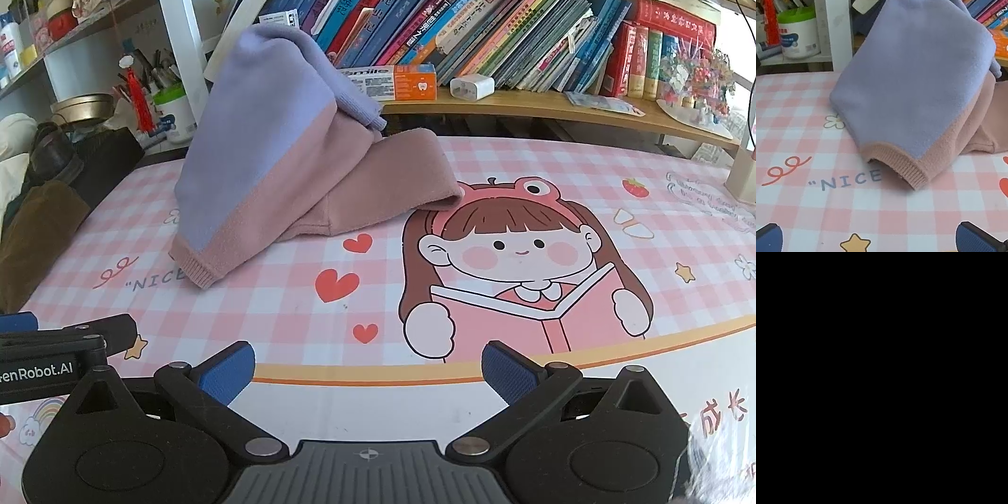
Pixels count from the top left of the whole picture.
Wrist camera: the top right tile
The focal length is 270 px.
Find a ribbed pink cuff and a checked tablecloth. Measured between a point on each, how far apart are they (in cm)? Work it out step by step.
Ribbed pink cuff: pixel (898, 168), depth ≈ 24.9 cm
Checked tablecloth: pixel (798, 200), depth ≈ 25.8 cm
Difference in the image plane ≈ 10.3 cm
Depth difference = 25.8 − 24.9 = 0.9 cm
Distance = √(difference in the image plane² + depth difference²) = √(10.3² + 0.9²) = 10.3 cm
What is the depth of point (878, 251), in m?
0.22
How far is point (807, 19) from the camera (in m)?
0.46
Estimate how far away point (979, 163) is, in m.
0.29
